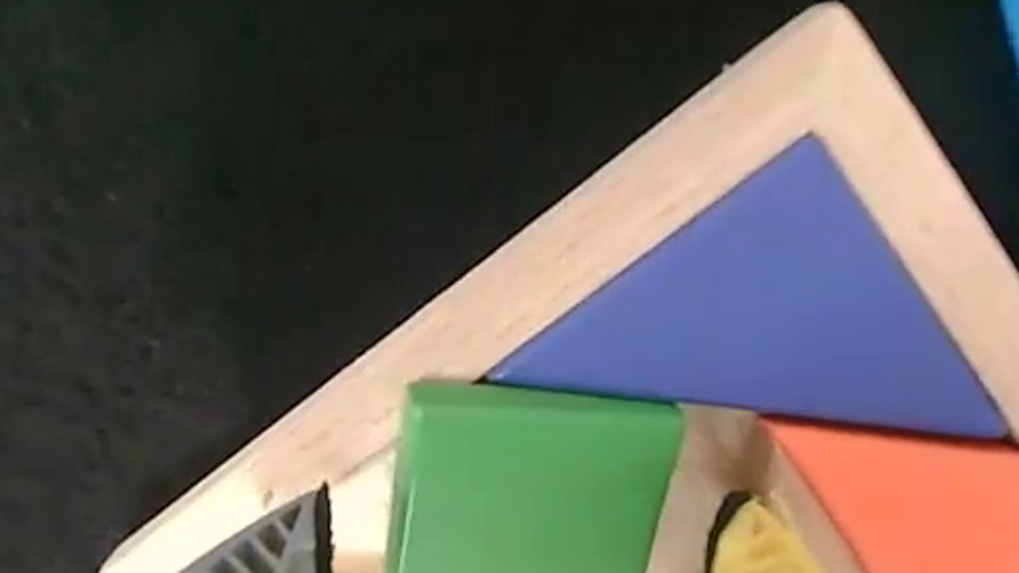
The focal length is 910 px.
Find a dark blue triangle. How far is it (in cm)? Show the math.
Location: (762, 314)
Edge pixels: (748, 406), (778, 155)
Apparent span = √((778 - 748)² + (406 - 155)²) = 253 px
True span ≈ 3.2 cm
Depth = focal length · true span / apparent span = 910 · 3.2 / 253 = 11.5 cm
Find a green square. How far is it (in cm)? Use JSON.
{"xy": [531, 515], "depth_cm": 12.0}
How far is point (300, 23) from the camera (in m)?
0.11
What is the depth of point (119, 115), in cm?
11.4
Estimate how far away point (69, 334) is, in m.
0.12
